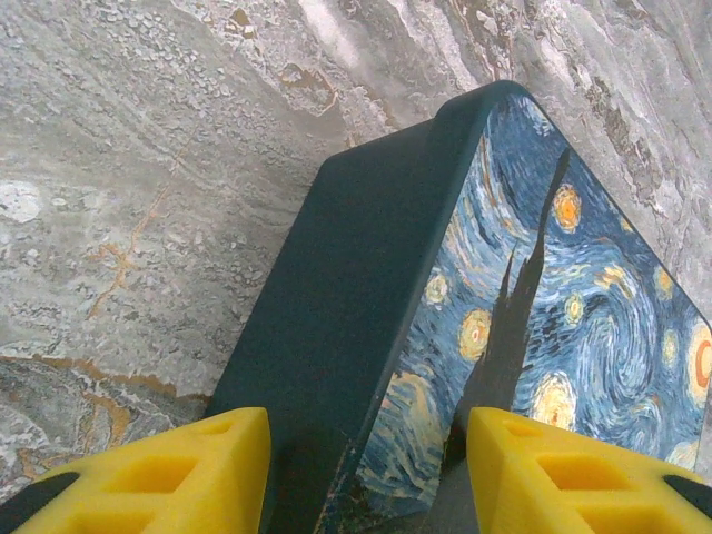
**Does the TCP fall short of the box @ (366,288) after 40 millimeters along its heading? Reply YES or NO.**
NO

